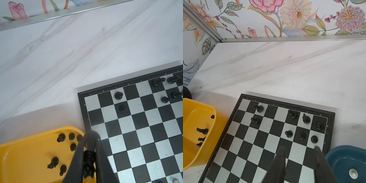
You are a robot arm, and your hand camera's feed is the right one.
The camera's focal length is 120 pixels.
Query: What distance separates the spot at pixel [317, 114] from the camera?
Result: Roughly 28.4 centimeters.
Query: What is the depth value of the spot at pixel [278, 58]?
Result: 46.8 centimeters.
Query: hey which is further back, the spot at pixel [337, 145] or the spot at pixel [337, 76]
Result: The spot at pixel [337, 76] is more distant.
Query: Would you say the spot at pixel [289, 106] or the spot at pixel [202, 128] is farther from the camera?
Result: My answer is the spot at pixel [202, 128].
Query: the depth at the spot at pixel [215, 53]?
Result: It's roughly 70.6 centimeters from the lens.
